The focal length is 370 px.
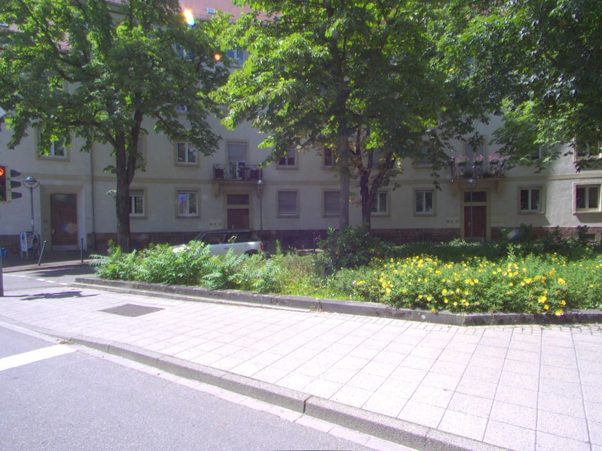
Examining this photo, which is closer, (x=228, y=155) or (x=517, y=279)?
(x=517, y=279)

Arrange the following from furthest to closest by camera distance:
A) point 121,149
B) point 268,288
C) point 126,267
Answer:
point 121,149, point 126,267, point 268,288

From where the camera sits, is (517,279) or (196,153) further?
(196,153)

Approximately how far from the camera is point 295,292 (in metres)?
6.83

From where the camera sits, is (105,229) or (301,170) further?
(301,170)

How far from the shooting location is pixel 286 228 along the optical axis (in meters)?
24.0

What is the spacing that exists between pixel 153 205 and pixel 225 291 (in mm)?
16537

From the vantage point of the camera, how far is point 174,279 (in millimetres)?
8558

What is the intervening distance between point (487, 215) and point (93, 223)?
23389 millimetres

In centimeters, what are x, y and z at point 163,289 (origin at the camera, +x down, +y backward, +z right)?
(135, -819, -301)

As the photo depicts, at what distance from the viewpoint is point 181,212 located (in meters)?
23.1

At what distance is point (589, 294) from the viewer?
4.90m

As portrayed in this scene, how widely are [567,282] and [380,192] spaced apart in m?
19.8

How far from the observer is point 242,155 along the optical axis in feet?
77.8

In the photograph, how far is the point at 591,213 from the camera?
70.0 ft

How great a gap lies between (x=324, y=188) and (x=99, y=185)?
13.2 meters

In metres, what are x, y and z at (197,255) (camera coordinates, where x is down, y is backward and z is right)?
(0.70, -8.91, -2.47)

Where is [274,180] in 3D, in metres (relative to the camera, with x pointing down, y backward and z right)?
(-2.79, -23.93, -1.69)

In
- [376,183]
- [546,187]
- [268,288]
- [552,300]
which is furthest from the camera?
[546,187]

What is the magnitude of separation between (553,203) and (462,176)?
5629 mm

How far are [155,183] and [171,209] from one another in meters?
1.67

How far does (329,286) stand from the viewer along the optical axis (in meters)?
6.80

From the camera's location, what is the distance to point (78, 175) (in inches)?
810
